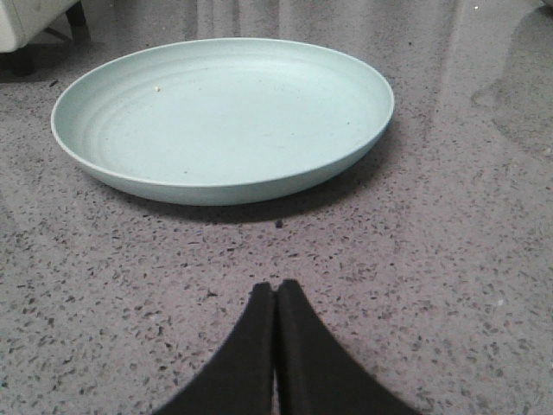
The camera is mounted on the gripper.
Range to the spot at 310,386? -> 2.7 inches.
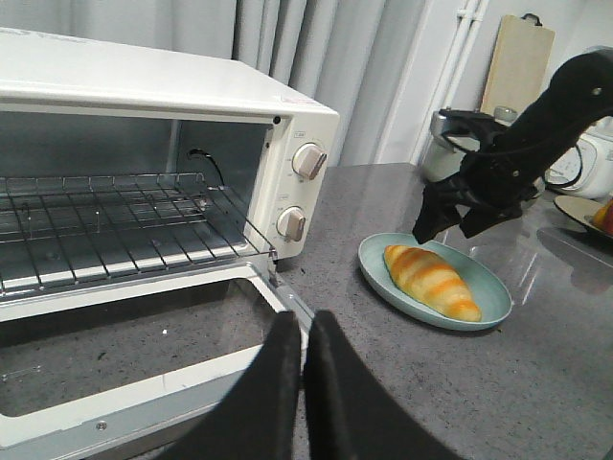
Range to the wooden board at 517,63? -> 45.7 inches.
